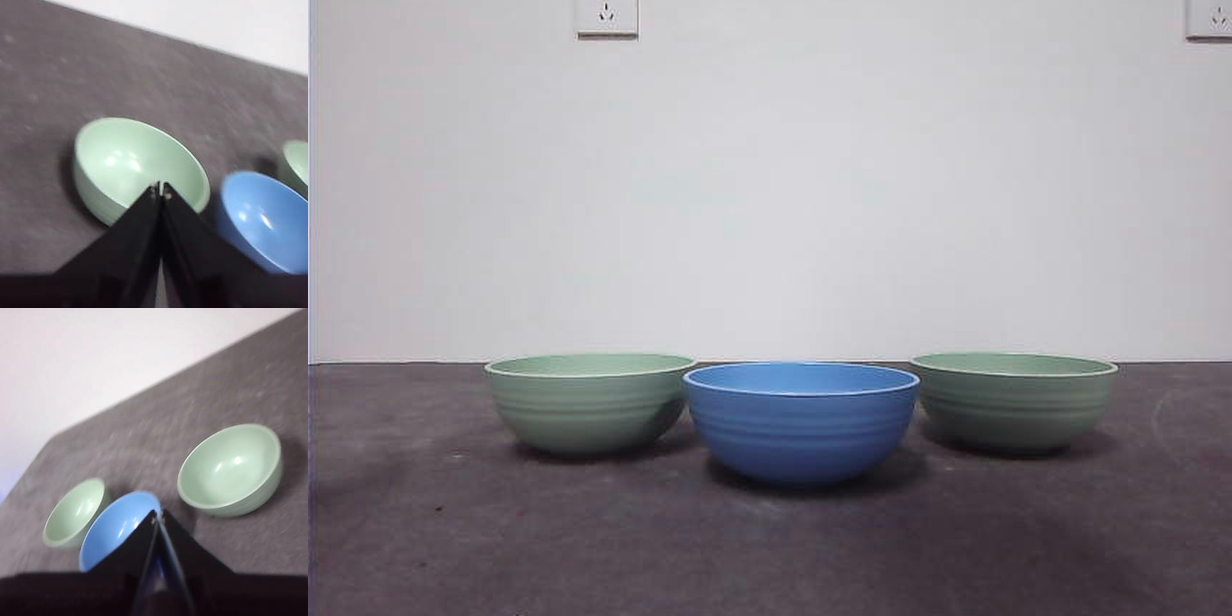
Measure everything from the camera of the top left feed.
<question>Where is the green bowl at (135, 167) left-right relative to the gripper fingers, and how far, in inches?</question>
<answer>Measured sideways from the fingers, the position of the green bowl at (135, 167) is 1 inch to the left.</answer>
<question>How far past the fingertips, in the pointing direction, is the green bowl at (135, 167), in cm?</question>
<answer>Ignoring sideways offset, the green bowl at (135, 167) is ahead of the fingertips along the gripper's pointing direction by 29 centimetres.</answer>
